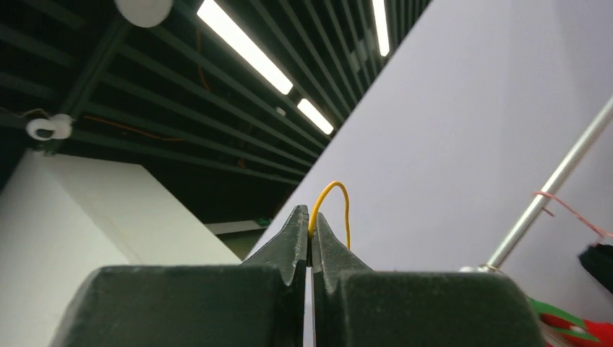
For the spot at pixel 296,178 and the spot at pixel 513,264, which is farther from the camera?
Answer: the spot at pixel 296,178
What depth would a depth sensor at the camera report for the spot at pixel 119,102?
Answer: 1.61 m
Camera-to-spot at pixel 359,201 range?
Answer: 0.74 m
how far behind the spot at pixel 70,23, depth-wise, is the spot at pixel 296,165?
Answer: 2.63 m
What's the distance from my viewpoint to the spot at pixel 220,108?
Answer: 2.22 m
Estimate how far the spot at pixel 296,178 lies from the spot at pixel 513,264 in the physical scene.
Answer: 3.40 m
